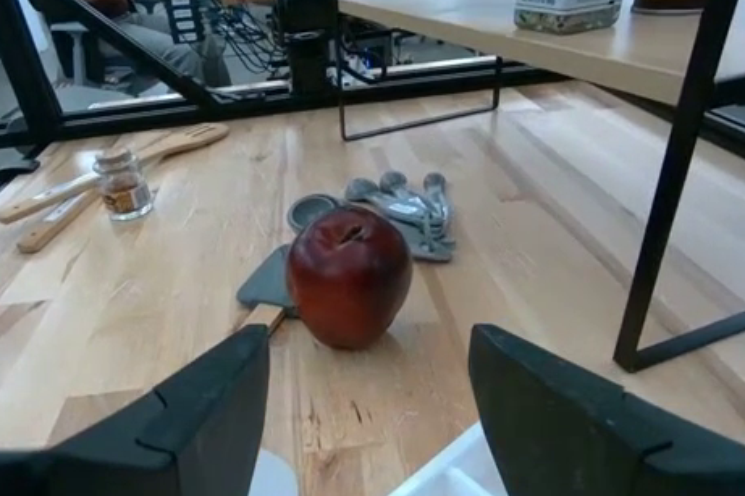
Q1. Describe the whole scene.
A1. A dark red apple sits on a light wooden tabletop between two dark gripper fingers, with a grey spatula and a bunch of measuring spoons behind it. Wooden utensils and a small glass jar lie to the left, and a raised wooden shelf on black metal legs stands to the right. Beyond the table's black frame are cables and part of a seated person.

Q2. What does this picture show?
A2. A gripper's view of a wooden work surface with a piece of fruit in front of it and various kitchen utensils around.

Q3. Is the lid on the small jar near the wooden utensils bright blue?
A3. No, the lid is greyish.

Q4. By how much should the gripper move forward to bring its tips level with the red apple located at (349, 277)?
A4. 144 mm.

